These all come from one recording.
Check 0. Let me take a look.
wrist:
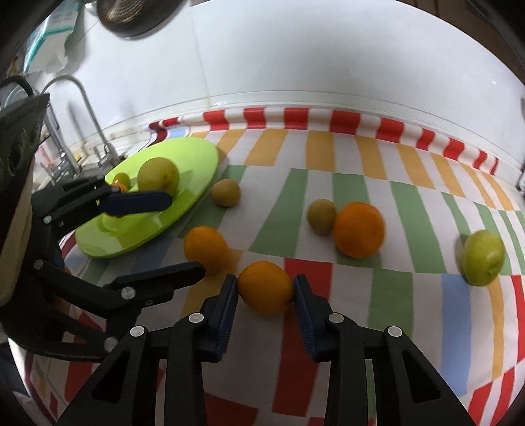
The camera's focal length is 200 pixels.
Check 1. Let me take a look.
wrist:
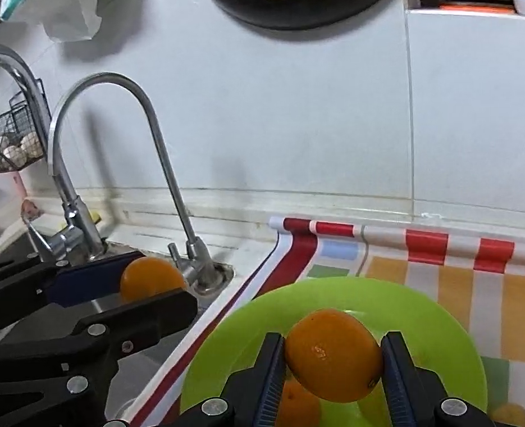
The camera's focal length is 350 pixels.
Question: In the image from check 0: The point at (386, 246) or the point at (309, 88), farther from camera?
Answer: The point at (309, 88) is the more distant one.

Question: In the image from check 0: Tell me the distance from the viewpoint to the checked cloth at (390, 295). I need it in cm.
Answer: Roughly 12.1 cm.

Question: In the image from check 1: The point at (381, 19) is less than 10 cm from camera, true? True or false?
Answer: false

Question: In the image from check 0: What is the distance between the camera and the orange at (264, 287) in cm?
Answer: Maybe 10.4 cm.

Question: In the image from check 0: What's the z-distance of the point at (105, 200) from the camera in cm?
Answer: That's 11.4 cm.

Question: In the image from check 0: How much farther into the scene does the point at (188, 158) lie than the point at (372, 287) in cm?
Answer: Just about 12.3 cm.

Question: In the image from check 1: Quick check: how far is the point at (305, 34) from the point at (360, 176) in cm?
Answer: The distance is about 15.6 cm.

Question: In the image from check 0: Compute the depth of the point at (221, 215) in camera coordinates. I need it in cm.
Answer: Roughly 18.9 cm from the viewpoint.

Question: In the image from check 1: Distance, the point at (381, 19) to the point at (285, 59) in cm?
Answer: Around 10.3 cm.

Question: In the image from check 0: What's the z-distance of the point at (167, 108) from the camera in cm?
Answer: 32.1 cm from the camera.

